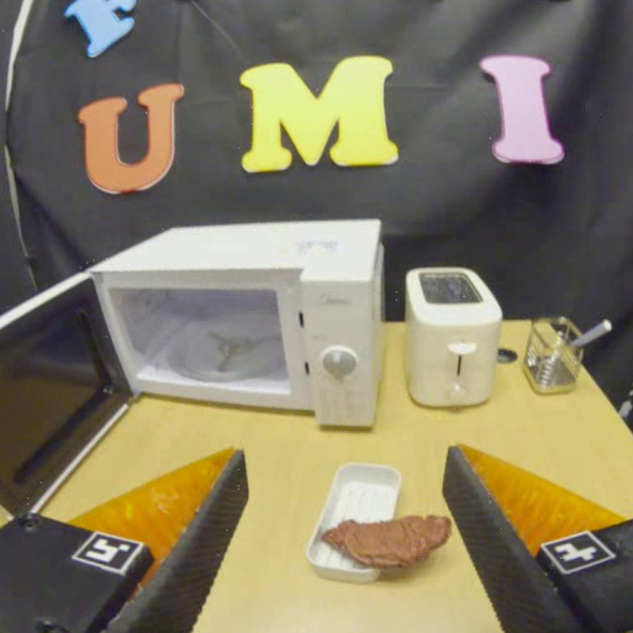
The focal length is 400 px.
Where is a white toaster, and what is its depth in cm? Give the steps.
Position in the image: (452, 305)
Opposite edges: (406, 336), (499, 337)
Size in the image = √((499 − 406)² + (337 − 336)²) = 93 px
Real size ≈ 13.2 cm
Distance = focal length × real size ÷ size in the image = 400 × 13.2 ÷ 93 = 56.8 cm
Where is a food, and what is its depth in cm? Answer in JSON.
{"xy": [385, 546], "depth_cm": 27.8}
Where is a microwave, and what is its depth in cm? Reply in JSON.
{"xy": [226, 317], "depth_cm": 71.0}
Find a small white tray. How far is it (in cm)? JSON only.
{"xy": [363, 496], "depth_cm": 39.2}
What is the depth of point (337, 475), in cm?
39.6
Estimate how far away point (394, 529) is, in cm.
29.2
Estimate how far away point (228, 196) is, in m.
0.882
